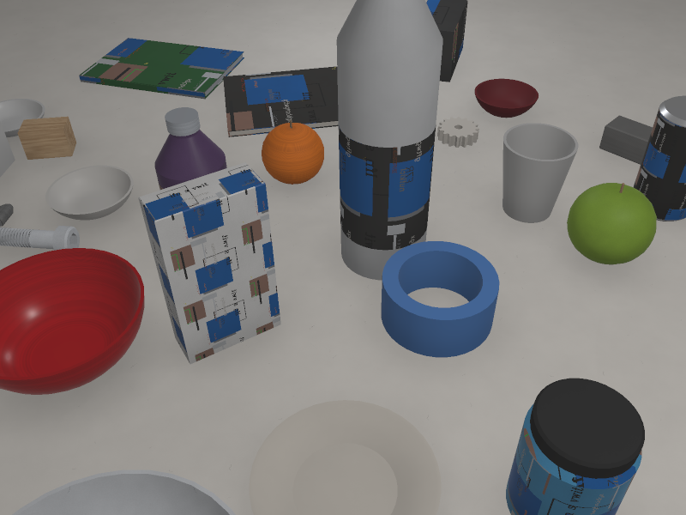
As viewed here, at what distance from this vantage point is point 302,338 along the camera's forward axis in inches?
24.39

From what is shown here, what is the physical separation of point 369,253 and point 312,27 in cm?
64.5

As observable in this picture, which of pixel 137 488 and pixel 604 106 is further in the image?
pixel 604 106

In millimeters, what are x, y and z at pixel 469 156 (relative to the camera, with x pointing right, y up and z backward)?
(159, 127, -847)

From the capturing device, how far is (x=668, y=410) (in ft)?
1.816

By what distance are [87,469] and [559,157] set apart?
0.557 metres

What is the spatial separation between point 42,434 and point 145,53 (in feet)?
2.314

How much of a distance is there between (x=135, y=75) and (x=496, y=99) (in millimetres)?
534

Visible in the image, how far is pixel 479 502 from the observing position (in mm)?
495

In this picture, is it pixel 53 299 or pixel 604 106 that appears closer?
pixel 53 299

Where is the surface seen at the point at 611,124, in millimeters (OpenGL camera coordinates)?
(334, 164, -834)

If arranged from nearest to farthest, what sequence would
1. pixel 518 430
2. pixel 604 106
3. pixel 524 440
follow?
pixel 524 440 < pixel 518 430 < pixel 604 106

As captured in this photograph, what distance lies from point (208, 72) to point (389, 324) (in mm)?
581

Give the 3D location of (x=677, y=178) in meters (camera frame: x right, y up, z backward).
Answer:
(0.350, 0.082, -0.702)

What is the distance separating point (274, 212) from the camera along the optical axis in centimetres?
76.5

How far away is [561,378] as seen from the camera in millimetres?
581

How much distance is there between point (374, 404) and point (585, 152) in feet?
1.603

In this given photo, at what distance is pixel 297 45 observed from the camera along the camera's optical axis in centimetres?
111.0

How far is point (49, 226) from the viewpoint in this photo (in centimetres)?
75.2

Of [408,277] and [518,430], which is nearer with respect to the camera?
[518,430]

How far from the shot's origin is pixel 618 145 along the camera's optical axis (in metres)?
0.835

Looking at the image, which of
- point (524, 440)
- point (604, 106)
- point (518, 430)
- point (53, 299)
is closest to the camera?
point (524, 440)

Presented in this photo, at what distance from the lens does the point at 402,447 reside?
0.517m
